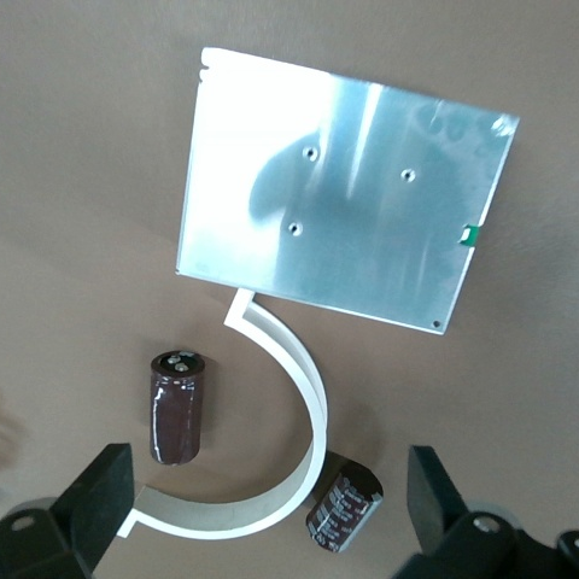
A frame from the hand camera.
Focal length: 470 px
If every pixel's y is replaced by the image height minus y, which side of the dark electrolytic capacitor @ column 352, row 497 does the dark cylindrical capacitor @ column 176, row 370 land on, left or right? left
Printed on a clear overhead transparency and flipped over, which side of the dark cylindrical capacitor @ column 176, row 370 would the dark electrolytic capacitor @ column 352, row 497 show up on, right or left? left
